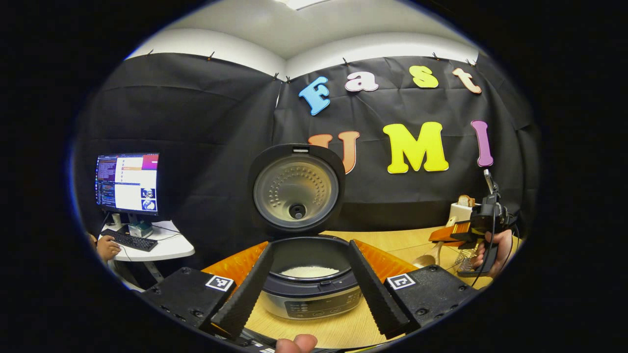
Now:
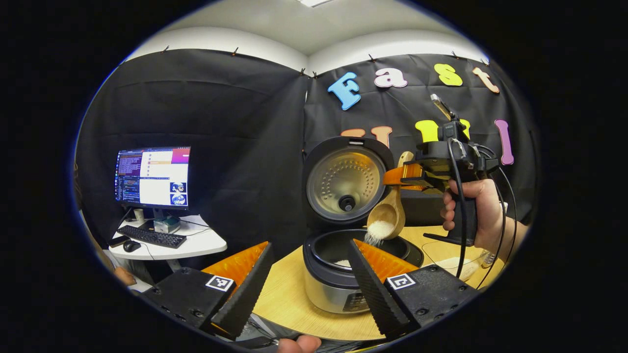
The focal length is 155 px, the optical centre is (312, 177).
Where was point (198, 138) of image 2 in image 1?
[168, 145]
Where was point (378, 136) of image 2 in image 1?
[344, 141]
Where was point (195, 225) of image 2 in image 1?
[166, 230]
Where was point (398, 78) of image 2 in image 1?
[369, 81]
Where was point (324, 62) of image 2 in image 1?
[300, 66]
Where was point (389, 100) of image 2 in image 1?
[359, 104]
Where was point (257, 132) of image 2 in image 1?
[225, 138]
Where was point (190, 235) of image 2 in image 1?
[161, 239]
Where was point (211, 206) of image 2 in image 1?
[181, 212]
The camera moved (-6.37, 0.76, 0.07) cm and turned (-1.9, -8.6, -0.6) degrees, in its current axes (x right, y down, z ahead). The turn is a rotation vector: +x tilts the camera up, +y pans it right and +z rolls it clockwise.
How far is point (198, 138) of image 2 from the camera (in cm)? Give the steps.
In image 1: (168, 145)
Lens distortion: too large to triangulate
Depth by eye ~ 63.3 cm
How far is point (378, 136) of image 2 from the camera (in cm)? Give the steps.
In image 1: (344, 141)
Lens distortion: too large to triangulate
Depth by eye ~ 78.8 cm
